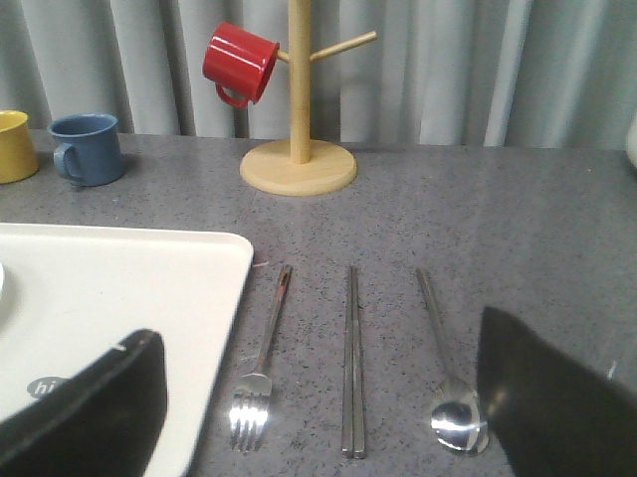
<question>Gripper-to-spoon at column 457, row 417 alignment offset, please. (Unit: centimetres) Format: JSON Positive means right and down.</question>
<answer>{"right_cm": 8.8, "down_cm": 15.8}</answer>
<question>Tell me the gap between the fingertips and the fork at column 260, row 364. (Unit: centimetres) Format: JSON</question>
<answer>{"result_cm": 25.0}</answer>
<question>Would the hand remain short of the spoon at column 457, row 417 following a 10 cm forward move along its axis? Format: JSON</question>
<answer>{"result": true}</answer>
